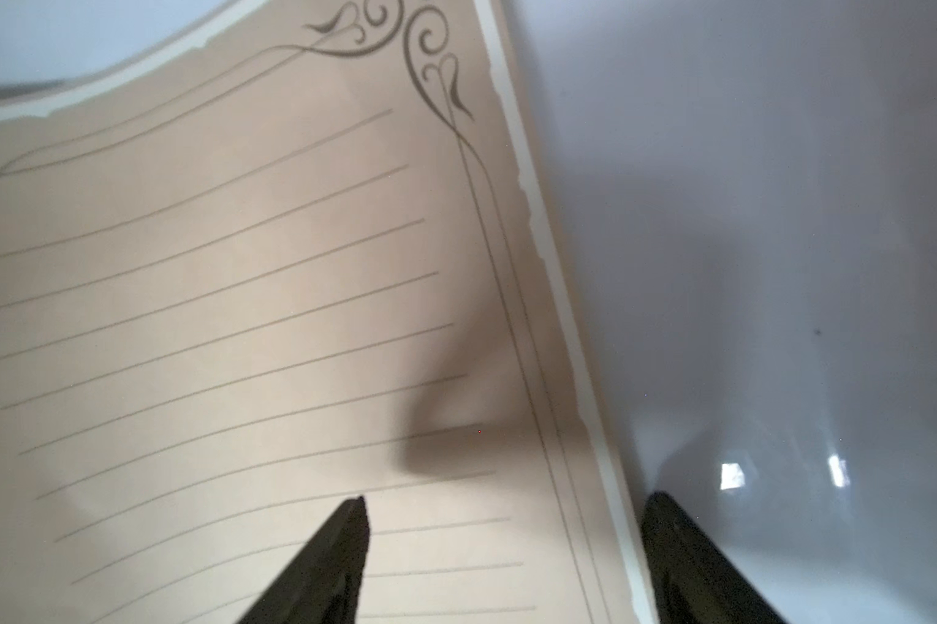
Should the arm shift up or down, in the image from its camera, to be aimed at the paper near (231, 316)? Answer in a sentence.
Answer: For pointing at the paper, the required shift in the wrist image is up.
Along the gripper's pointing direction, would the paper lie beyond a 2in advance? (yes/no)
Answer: No
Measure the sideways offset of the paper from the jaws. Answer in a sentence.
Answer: The horizontal offset in the image from the tool tip to the paper is 2.8in to the left.
